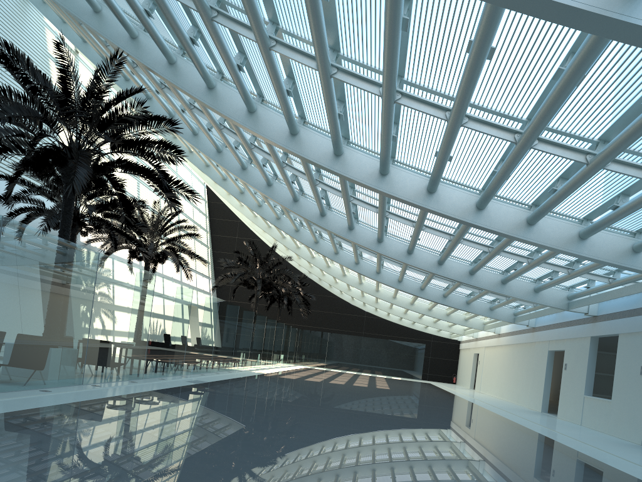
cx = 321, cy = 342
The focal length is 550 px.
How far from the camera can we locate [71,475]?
458 centimetres

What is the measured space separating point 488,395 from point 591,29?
25.4 meters

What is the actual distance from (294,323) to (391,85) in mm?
34926

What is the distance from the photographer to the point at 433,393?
2495cm

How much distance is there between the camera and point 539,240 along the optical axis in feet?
32.9

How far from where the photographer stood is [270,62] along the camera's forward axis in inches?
313

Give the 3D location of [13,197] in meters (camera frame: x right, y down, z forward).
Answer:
(-9.32, -4.40, 16.57)

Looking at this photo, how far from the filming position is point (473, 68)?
5846mm

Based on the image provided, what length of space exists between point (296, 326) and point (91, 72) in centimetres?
2171

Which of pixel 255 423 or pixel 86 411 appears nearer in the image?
pixel 86 411

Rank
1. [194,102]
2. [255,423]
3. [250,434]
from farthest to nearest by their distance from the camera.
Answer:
[194,102] → [255,423] → [250,434]

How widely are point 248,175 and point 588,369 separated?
461 inches

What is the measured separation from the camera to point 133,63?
14186mm

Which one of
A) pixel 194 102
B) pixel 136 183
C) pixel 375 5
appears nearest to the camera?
pixel 375 5

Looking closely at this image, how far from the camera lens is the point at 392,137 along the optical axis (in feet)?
28.5

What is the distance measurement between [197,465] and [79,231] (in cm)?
1524

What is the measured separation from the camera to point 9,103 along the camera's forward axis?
9.65m

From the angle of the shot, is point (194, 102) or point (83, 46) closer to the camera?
point (194, 102)

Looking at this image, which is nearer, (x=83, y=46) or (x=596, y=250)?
(x=596, y=250)

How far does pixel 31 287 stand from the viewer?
8867 millimetres

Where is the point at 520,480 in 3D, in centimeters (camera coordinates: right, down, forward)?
(247, 170, 675)

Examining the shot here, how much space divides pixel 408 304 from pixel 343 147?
18433mm

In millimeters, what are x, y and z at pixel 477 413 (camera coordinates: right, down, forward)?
(4637, 2105, 16203)
